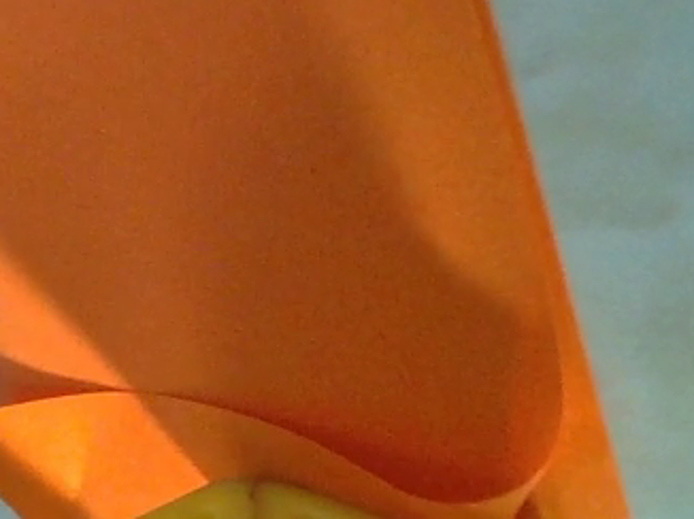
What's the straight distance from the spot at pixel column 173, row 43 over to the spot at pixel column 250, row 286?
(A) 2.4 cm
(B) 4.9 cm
A
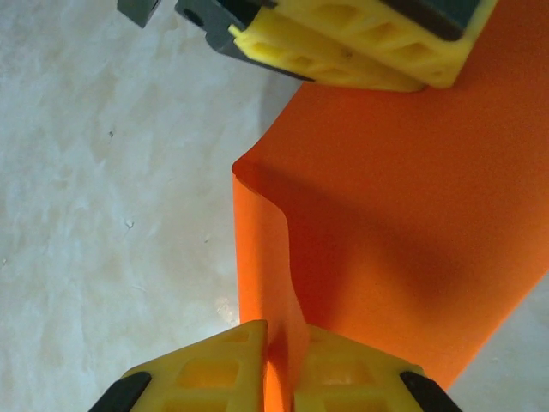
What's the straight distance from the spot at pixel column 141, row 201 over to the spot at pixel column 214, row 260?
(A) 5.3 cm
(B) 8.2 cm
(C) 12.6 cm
A
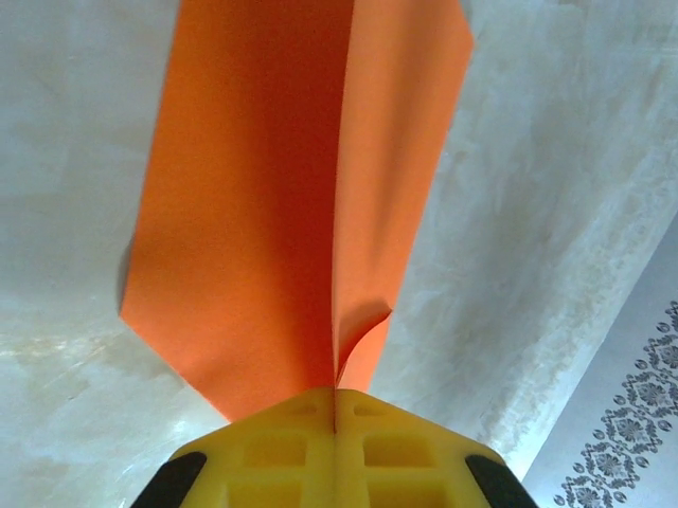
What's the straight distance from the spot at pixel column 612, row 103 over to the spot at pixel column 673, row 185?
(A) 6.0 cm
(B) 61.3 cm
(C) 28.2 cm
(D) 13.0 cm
C
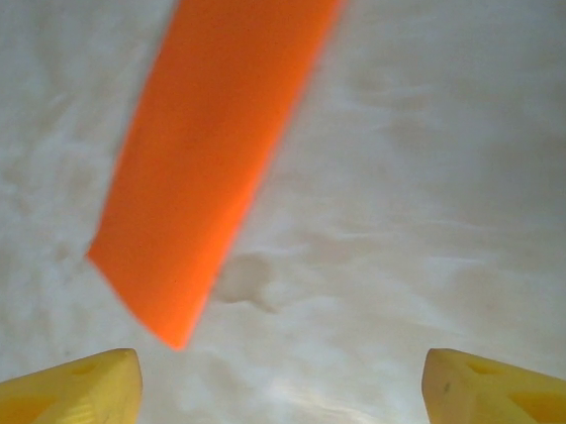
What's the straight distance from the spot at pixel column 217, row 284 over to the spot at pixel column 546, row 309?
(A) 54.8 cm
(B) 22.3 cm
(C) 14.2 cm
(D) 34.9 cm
C
